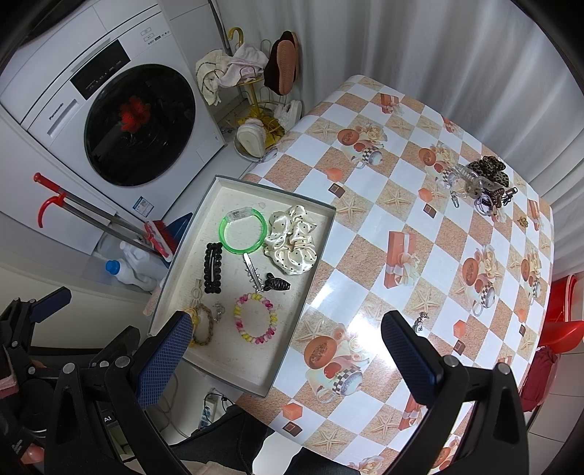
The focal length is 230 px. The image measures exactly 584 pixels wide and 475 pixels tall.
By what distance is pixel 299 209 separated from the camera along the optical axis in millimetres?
325

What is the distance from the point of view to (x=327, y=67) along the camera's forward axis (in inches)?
25.30

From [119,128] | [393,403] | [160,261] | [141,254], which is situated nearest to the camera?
[393,403]

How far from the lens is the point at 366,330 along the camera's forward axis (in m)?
0.301

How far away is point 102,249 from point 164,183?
428 mm

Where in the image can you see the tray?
(239,382)

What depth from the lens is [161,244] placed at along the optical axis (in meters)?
0.801

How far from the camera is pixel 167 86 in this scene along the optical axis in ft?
1.919

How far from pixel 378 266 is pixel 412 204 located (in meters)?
0.138

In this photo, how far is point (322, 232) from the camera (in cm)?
34.4

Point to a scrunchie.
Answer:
(294, 241)

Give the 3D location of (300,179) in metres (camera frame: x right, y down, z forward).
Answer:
(0.025, -0.121, 0.380)

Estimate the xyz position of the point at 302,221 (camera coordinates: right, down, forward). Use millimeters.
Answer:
(23, -39, 316)

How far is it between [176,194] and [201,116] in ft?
1.316

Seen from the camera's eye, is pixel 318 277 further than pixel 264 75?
No

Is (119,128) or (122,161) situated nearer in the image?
(119,128)

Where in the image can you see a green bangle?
(244, 230)

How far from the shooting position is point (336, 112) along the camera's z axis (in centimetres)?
42.4

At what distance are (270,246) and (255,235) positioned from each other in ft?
0.167

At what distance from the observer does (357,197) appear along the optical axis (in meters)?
0.362
